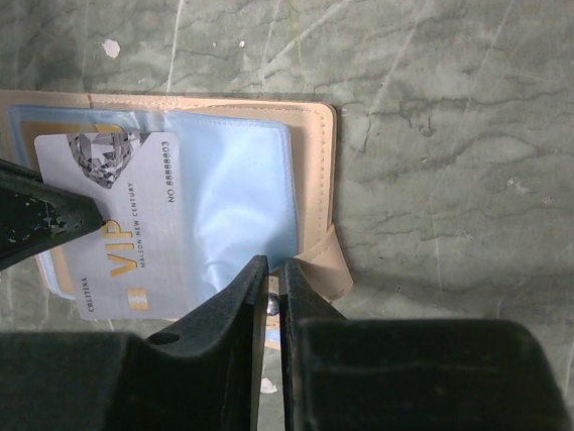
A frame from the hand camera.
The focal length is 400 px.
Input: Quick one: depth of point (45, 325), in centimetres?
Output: 23.4 centimetres
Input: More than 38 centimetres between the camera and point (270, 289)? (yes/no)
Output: no
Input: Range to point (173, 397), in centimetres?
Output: 4.5 centimetres
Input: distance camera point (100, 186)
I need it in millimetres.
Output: 158 millimetres
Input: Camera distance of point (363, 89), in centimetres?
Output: 12.4 centimetres
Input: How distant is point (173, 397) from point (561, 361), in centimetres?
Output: 14.1 centimetres
